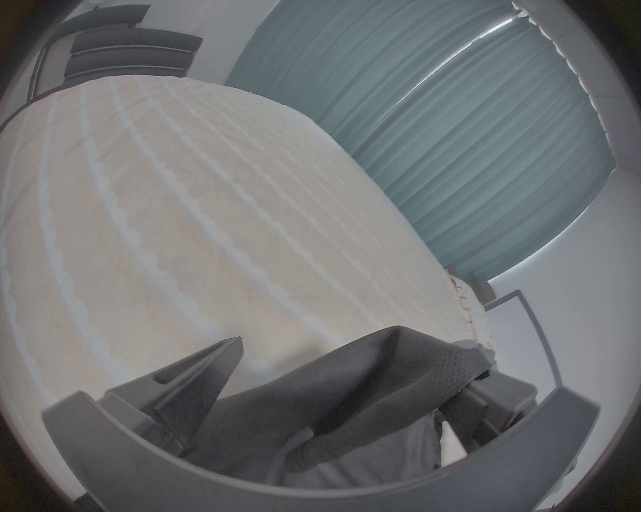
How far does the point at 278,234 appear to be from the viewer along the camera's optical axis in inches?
9.21

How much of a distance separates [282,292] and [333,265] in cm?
11.1

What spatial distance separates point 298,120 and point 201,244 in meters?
0.879

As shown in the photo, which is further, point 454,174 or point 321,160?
point 454,174

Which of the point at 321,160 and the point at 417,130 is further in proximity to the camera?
the point at 417,130

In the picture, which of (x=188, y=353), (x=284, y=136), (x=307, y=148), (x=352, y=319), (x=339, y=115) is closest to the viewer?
(x=188, y=353)

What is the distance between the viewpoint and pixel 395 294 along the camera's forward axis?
1.191 feet

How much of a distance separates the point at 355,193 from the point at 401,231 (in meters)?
0.317

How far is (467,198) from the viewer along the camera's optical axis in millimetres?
1034

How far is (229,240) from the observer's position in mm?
181

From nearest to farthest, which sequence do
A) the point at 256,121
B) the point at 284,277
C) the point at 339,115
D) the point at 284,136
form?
the point at 284,277, the point at 256,121, the point at 284,136, the point at 339,115

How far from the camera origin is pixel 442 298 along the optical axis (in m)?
0.647

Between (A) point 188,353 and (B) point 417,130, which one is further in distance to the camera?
(B) point 417,130

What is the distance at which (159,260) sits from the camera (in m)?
0.121

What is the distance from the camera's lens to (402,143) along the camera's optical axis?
1.054 meters

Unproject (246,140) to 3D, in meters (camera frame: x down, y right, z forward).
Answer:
(-0.247, -0.157, 0.313)

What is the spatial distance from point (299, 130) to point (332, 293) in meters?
0.692

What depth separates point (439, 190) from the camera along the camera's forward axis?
110.3 cm

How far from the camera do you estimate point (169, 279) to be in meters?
0.121

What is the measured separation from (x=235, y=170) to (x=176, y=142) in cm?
10.9

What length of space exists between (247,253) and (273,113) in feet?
2.188

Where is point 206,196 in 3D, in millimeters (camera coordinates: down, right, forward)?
(-74, -142, 186)

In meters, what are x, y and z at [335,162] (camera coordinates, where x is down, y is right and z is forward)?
(-0.372, 0.063, 0.640)
